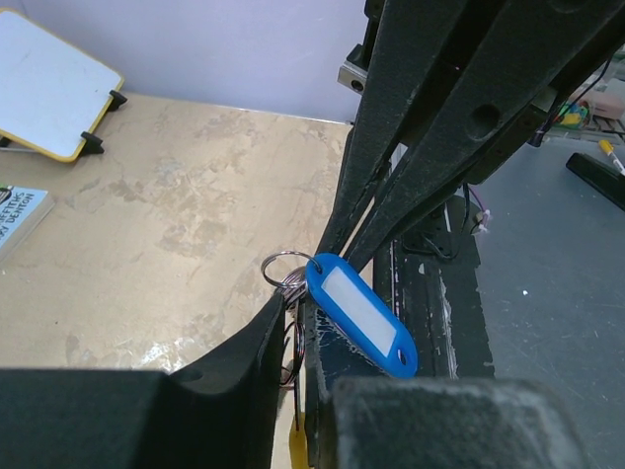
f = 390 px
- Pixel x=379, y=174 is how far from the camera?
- 0.120 m
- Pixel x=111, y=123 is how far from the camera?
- 0.712 m
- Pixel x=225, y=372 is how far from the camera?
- 0.074 m
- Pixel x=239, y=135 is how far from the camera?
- 0.723 m
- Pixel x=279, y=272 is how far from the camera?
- 0.513 m
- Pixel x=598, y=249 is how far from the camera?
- 0.585 m
